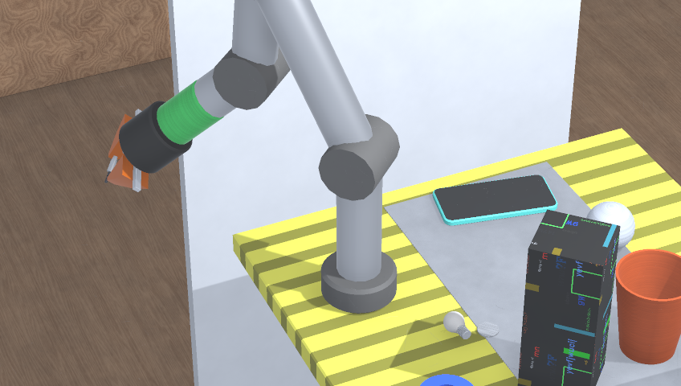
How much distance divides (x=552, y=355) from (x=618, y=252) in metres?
0.274

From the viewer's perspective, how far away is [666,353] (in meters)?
1.966

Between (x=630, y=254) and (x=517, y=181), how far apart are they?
295 mm

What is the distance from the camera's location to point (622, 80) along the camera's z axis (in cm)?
370.2

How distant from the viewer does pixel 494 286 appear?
2080mm

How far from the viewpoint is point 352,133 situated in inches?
75.75

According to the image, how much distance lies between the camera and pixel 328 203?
7.845 ft

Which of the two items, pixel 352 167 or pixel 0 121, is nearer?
pixel 352 167

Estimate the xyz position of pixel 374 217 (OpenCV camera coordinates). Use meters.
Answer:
(0.038, 0.027, 1.988)

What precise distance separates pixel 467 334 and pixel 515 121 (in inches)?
20.90

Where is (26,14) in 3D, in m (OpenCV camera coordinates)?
(-0.622, -0.353, 3.569)

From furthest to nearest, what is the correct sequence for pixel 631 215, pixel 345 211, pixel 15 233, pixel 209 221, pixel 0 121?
pixel 0 121 > pixel 15 233 > pixel 209 221 > pixel 631 215 > pixel 345 211

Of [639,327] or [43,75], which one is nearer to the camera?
[639,327]

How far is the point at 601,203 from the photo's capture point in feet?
6.942

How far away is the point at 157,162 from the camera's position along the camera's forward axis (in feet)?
6.784

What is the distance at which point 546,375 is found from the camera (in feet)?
6.295

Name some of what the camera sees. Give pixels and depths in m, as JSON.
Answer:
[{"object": "coin", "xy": [487, 329], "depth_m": 2.017}, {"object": "box", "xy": [567, 301], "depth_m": 1.849}]

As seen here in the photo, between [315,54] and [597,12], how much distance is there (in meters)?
2.128
